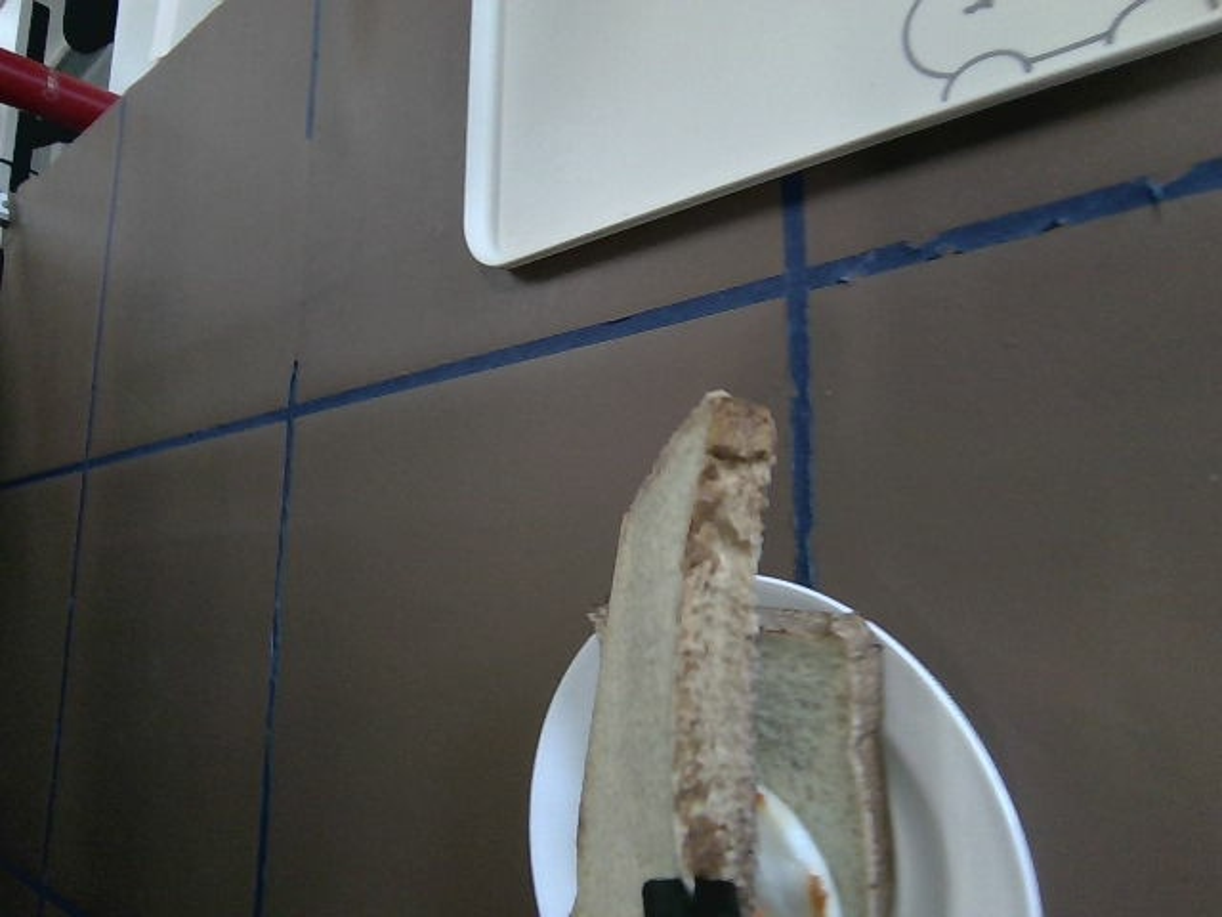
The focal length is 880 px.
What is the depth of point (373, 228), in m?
0.581
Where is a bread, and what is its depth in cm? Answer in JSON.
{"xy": [669, 791], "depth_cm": 14.4}
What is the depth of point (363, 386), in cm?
56.1
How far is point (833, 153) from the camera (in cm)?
34.6
